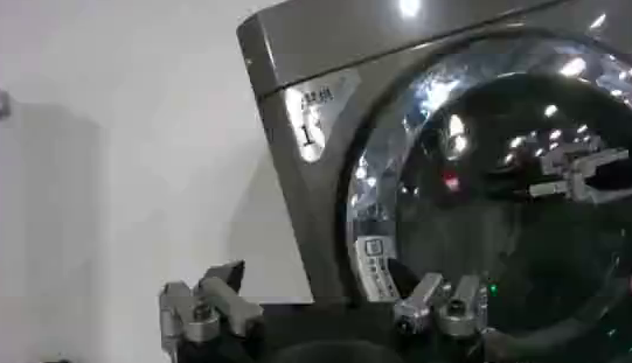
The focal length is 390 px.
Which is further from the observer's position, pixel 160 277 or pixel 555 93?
pixel 160 277

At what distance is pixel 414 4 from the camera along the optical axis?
630 mm

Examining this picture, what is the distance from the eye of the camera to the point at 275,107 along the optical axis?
62.9 centimetres

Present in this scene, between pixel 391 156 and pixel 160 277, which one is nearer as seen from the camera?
pixel 391 156

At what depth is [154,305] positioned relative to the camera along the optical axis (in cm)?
125.1

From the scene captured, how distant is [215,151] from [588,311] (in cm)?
109.1

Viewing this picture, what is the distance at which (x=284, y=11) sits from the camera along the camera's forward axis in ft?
2.09

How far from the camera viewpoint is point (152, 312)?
124.9cm

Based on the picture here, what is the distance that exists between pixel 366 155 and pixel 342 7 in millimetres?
250

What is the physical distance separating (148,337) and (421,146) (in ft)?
3.60

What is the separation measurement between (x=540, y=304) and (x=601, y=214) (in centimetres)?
17.3

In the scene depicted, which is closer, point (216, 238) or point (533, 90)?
point (533, 90)

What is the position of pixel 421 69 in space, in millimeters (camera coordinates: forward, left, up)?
(622, -168, 180)

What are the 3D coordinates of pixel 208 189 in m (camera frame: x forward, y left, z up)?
(1.301, 0.366, -0.028)

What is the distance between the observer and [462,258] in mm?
630

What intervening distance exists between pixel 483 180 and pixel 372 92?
0.23 metres

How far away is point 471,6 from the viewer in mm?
627

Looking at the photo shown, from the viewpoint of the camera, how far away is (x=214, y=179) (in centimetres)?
130.6

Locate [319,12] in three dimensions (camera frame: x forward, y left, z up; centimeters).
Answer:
(63.5, -0.5, 28.0)

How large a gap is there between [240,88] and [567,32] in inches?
39.14

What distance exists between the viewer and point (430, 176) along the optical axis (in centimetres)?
64.2
